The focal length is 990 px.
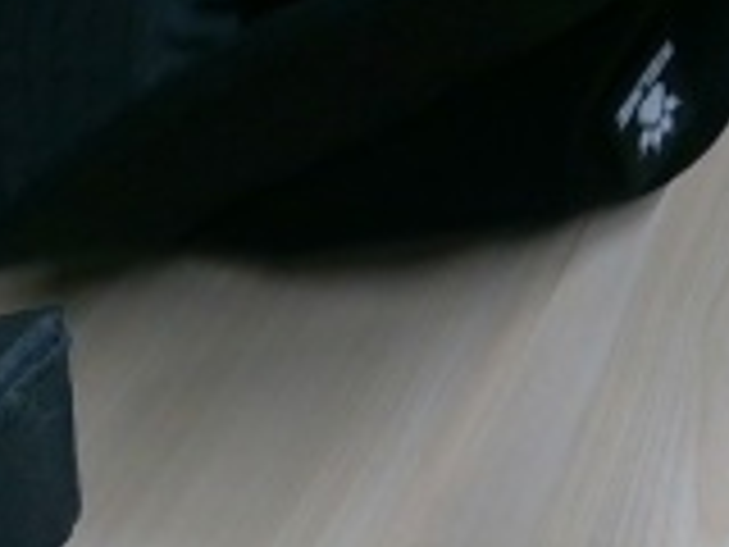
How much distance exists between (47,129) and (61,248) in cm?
5.1

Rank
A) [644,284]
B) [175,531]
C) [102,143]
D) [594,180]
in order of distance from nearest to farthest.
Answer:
1. [102,143]
2. [175,531]
3. [594,180]
4. [644,284]

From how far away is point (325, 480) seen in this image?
8.89 inches

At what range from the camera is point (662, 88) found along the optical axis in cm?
23.7

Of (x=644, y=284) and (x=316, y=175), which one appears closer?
(x=316, y=175)

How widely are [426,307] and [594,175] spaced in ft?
0.181

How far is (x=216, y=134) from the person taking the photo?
18.6cm

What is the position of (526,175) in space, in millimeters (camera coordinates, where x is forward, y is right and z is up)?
(237, 39, 23)

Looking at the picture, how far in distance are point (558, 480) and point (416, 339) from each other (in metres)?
0.051

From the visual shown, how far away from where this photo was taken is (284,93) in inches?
6.93

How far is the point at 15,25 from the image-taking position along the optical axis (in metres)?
0.279

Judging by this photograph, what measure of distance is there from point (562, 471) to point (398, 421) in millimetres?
40

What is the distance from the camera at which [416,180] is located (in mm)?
239

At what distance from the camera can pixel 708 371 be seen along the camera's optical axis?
249mm

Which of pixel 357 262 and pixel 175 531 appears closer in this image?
pixel 175 531

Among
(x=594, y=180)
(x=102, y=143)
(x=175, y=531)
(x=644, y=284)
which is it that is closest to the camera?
(x=102, y=143)

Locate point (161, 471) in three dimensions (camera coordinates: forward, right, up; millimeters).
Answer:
(226, -47, -46)

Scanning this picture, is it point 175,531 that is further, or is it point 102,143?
point 175,531

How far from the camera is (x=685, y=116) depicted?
24.7 centimetres

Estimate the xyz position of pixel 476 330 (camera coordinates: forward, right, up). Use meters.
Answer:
(0.255, 0.029, -0.015)

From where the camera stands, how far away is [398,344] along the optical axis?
0.252 metres

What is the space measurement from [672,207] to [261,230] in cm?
11.9

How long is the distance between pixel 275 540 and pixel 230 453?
0.025 meters
